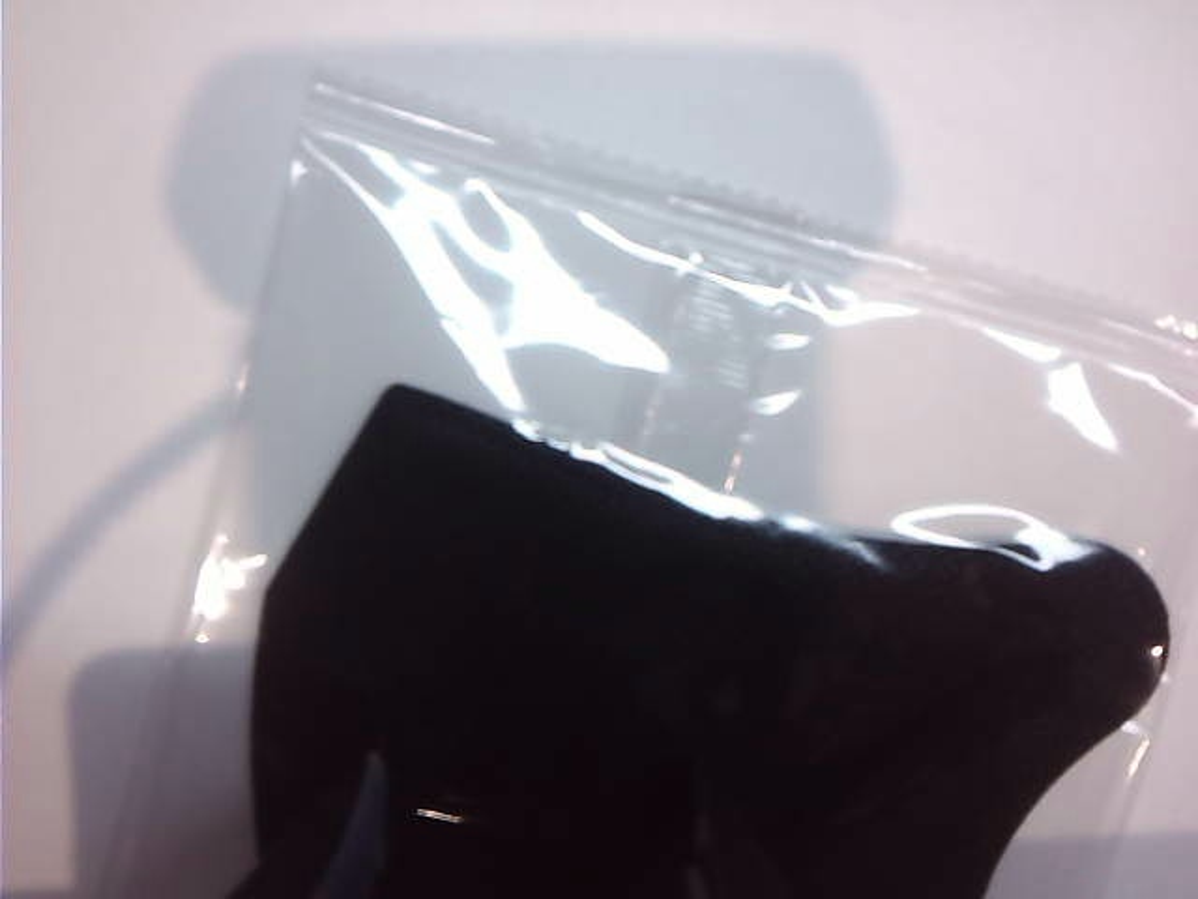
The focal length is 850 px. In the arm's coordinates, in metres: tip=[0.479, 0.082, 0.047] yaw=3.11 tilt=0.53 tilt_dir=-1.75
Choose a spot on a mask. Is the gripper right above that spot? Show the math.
Mask: at (693, 692)
Spot straight below the gripper: (530, 766)
Error right in the picture ~ 0.019 m
Error up in the picture ~ 0.009 m
Picture right, in the arm's axes = (cos(yaw), sin(yaw)) = (cos(3.11), sin(3.11)) = (-1.000, 0.032)
Picture up, in the arm's axes = (-sin(yaw), cos(yaw)) = (-0.032, -1.000)
Move = error right * picture right + error up * picture up = 0.019 * (-1.000, 0.032) + 0.009 * (-0.032, -1.000) = (-0.019, -0.008) m
Target = tip + move = (0.479, 0.082) + (-0.019, -0.008) = (0.460, 0.074) m
Length of the move = sqrt((-0.019)**2 + (-0.008)**2) = 0.021 m
Lined up (within 0.02 m)? 0.021 >= 0.02, so no
